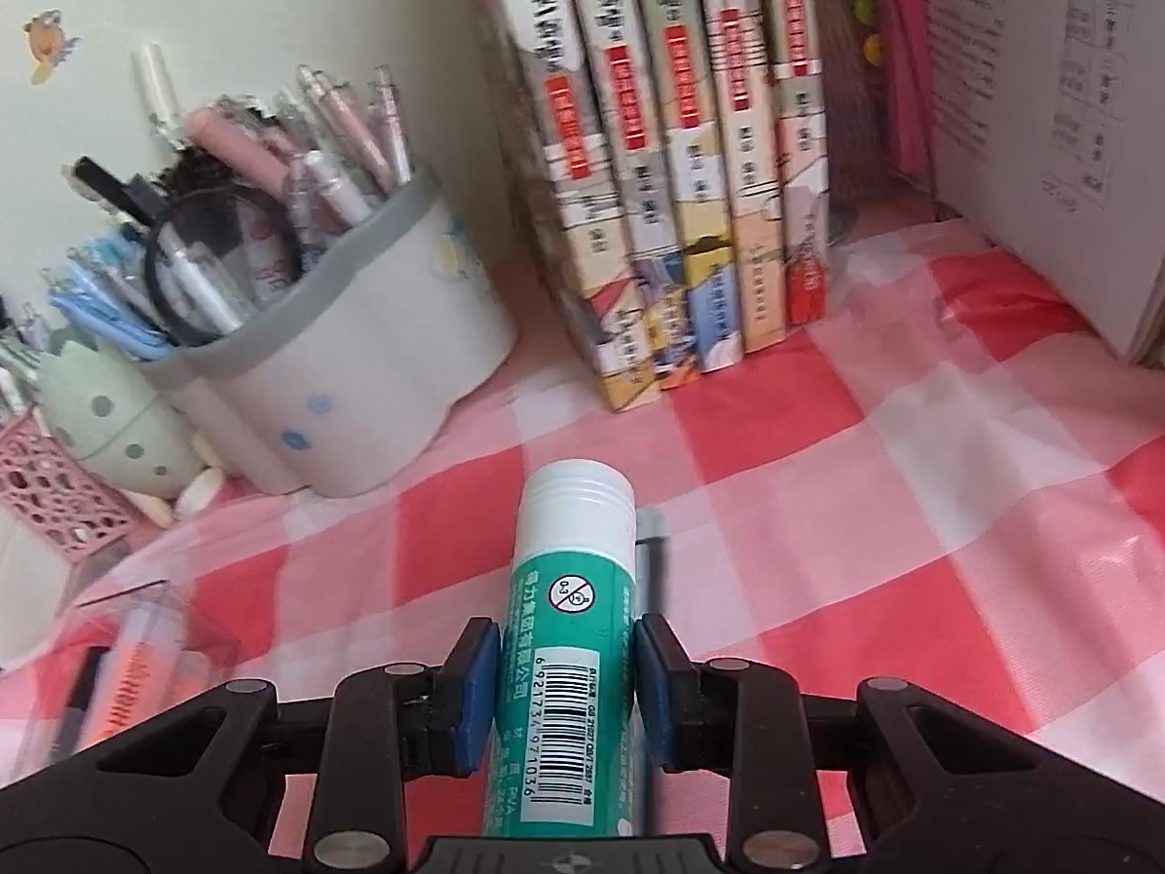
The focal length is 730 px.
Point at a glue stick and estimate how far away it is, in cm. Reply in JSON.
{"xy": [564, 761], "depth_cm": 11.1}
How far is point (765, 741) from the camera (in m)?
0.075
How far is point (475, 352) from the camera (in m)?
0.293
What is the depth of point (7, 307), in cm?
32.3
